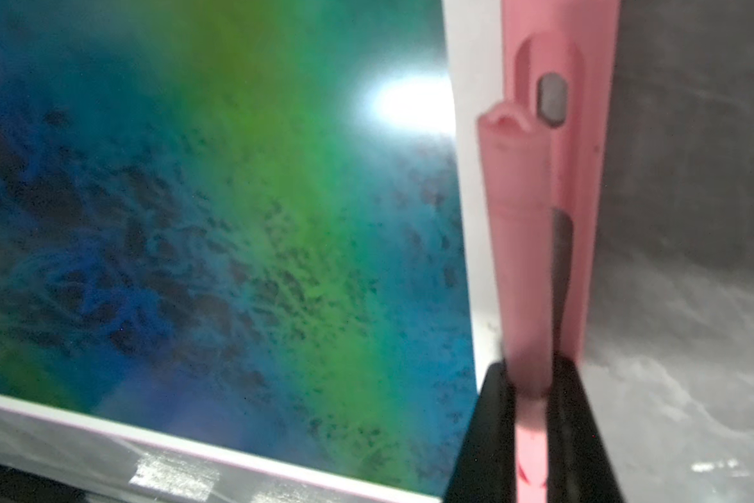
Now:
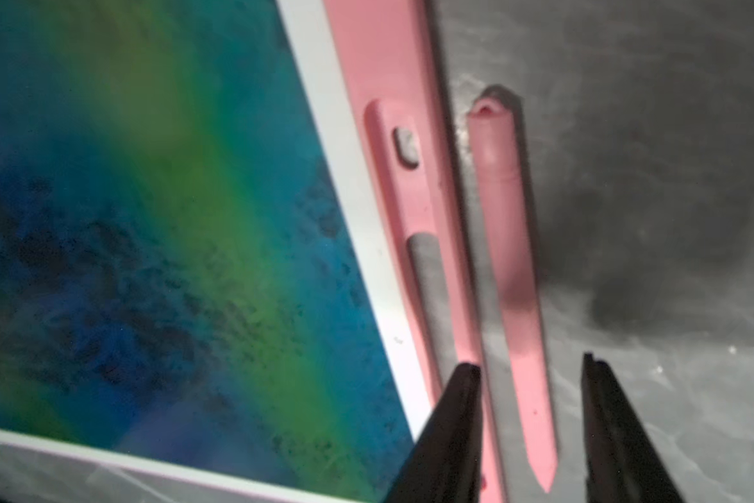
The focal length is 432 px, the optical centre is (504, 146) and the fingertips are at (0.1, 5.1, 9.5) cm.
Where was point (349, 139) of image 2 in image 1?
[489, 84]
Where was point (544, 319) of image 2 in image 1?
[667, 313]
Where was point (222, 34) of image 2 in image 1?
out of view
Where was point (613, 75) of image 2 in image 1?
out of view
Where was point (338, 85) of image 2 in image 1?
[492, 10]
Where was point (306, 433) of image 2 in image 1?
[352, 417]
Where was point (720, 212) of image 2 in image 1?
out of view
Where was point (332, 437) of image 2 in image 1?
[382, 423]
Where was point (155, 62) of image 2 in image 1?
out of view
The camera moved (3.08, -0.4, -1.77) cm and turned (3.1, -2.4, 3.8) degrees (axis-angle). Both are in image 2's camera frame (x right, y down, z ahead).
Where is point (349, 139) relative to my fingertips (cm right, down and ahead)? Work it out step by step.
In image 1: (489, 84)
Lens distortion: small
Corrected for the turn = (489, 84) rotated by (-3.1, 2.4, -3.8) degrees = (504, 108)
Disparity in x = 504 - 349 = 155 px
Pixels from centre = 504 - 504 = 0 px
Depth = (focal length * move right - pixels from centre * move ahead) / disparity = (432 * 3.08 - 0 * (-1.77)) / 155 = (1330.56 - 0) / 155 = 1330.56 / 155 = 8.6 cm
Right of the camera = (x - centre x) * depth / focal length = (349 - 504) * 8.6 / 432 = -3.1 cm
Down from the camera = (y - centre y) * depth / focal length = (139 - 146) * 8.6 / 432 = -0.1 cm
From the fingertips = (right, down, depth) - fingertips = (-3.1, -0.1, 8.6) - (0.1, 5.1, 9.5) = (-3.2, -5.2, -0.9) cm
Between the fingers? no
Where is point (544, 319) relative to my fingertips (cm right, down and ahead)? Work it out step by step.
In image 1: (667, 313)
Lens distortion: small
Corrected for the turn = (667, 313) rotated by (-3.1, 2.4, -3.8) degrees = (704, 331)
Disparity in x = 704 - 544 = 160 px
Pixels from centre = 704 - 504 = 200 px
Depth = (focal length * move right - pixels from centre * move ahead) / disparity = (432 * 3.08 - 200 * (-1.77)) / 160 = (1330.56 - (-354)) / 160 = 1684.56 / 160 = 10.5 cm
Right of the camera ~ 1.0 cm
Down from the camera ~ 3.9 cm
From the fingertips = (right, down, depth) - fingertips = (1.0, 3.9, 10.5) - (0.1, 5.1, 9.5) = (0.9, -1.2, 1.0) cm
Between the fingers? maybe
